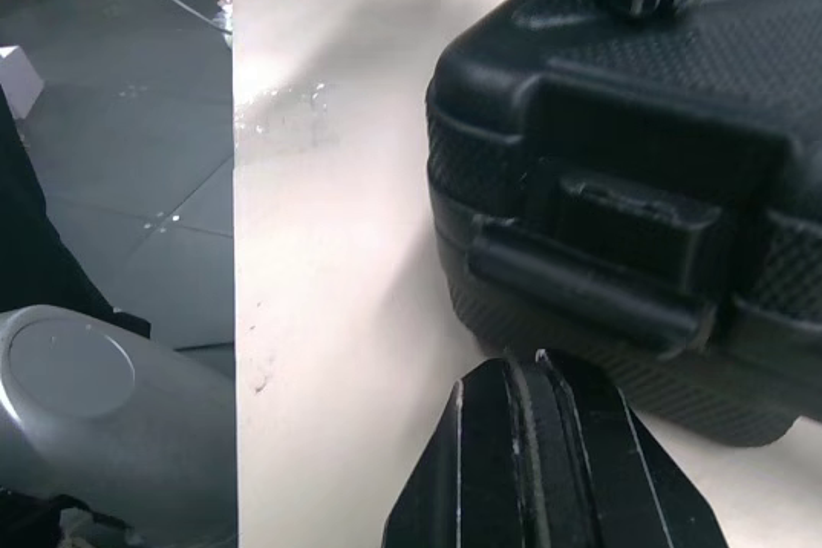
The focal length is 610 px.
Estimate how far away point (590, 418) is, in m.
0.071
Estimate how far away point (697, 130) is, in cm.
6.9
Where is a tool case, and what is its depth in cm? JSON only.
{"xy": [720, 201], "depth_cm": 7.1}
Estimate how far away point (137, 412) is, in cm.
29.6
